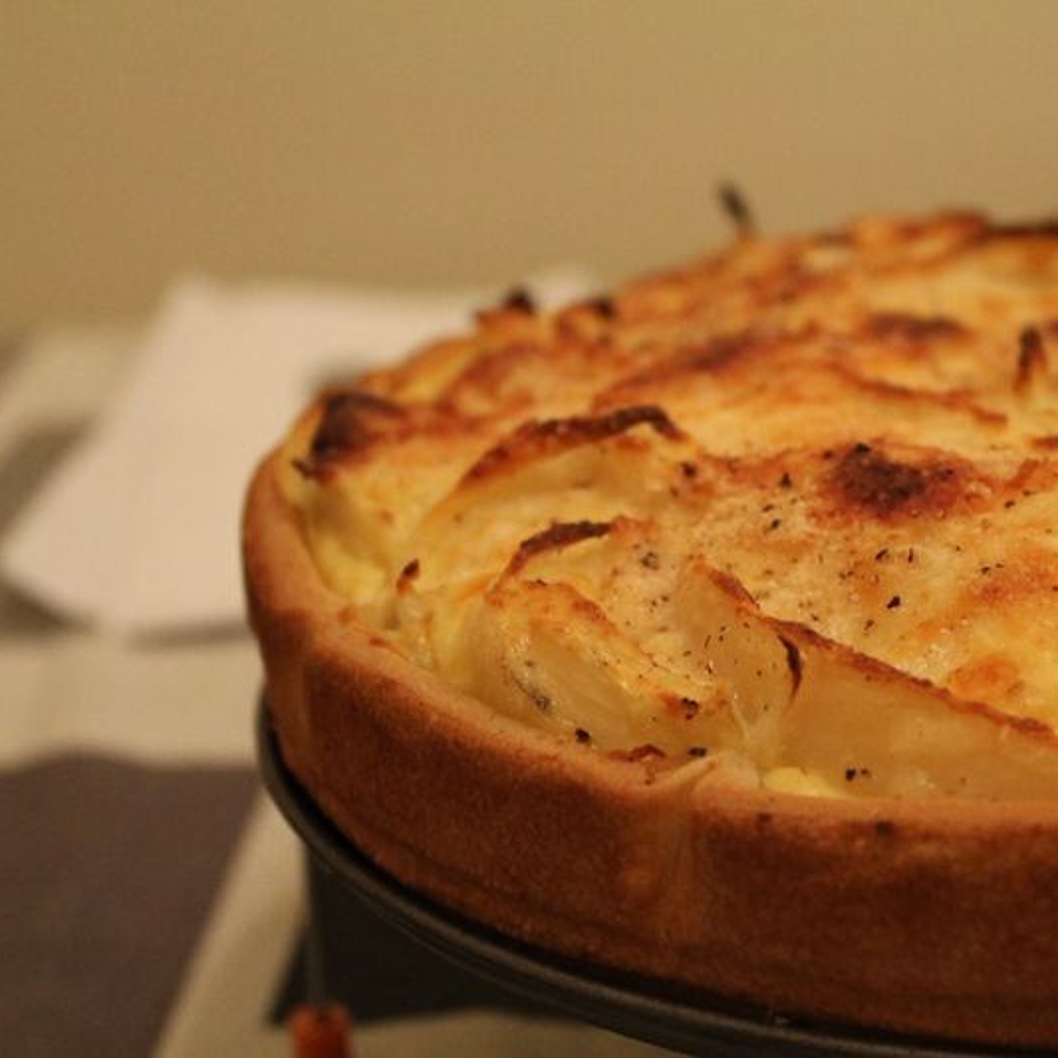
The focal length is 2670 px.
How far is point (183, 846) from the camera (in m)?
0.60
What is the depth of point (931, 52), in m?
0.91
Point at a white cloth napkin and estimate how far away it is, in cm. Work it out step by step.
Location: (207, 443)
Endpoints: (34, 598), (576, 270)
Size in the image = √((576 − 34)² + (598 − 270)²) = 634 px
Physical size ≈ 18.0 cm
Depth = focal length × physical size ÷ size in the image = 2670 × 18.0 ÷ 634 = 75.8 cm
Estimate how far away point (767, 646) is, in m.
0.43
